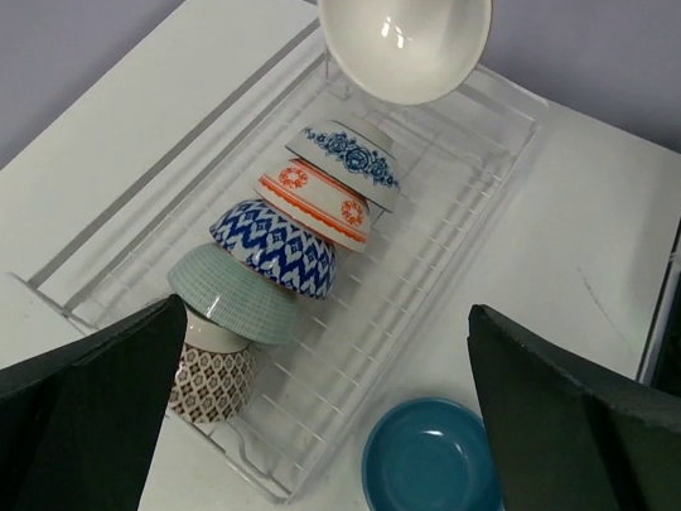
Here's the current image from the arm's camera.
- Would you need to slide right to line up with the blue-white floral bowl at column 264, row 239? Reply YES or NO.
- NO
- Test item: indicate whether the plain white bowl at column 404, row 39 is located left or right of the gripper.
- Right, judging by the image.
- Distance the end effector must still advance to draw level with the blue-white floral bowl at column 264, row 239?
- 16.4 cm.
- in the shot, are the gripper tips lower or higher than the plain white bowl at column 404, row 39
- In the shot, the gripper tips appear lower than the plain white bowl at column 404, row 39.
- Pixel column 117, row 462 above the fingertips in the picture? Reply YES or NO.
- NO.
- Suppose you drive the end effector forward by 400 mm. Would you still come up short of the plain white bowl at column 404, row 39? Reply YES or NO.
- NO
